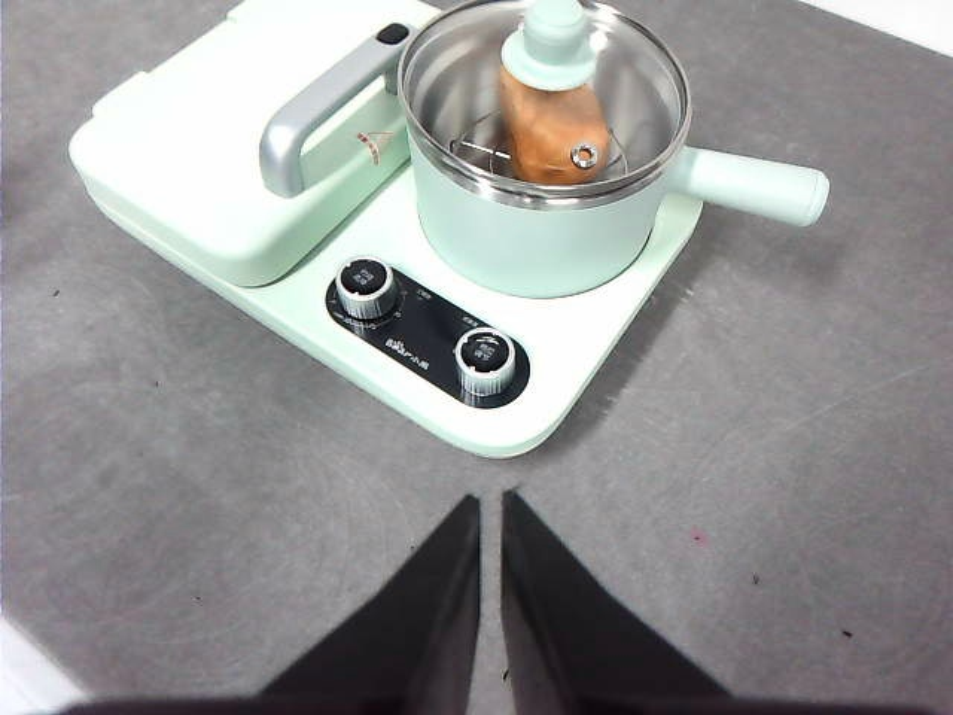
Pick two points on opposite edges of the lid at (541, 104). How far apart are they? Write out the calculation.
Actual size ≈ 15.3 cm
Edge pixels: (404, 104), (690, 104)
Size in pixels = 690 − 404 = 286 px
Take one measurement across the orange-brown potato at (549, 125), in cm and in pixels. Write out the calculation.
Actual size ≈ 5.6 cm
Edge pixels: (507, 125), (606, 125)
Size in pixels = 606 − 507 = 99 px
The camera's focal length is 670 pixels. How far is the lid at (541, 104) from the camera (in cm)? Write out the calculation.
Depth = focal length × actual size / size in pixels = 670 × 15.3 / 286 = 35.8 cm
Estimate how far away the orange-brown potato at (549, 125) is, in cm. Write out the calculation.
Depth = focal length × actual size / size in pixels = 670 × 5.6 / 99 = 37.9 cm
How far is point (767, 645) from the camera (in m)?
0.36
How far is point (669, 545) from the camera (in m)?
0.39
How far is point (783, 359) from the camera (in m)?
0.45
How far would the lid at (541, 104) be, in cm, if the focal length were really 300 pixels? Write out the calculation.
Depth = focal length × actual size / size in pixels = 300 × 15.3 / 286 = 16.0 cm
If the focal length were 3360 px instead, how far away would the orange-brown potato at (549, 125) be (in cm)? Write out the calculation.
Depth = focal length × actual size / size in pixels = 3360 × 5.6 / 99 = 190.1 cm
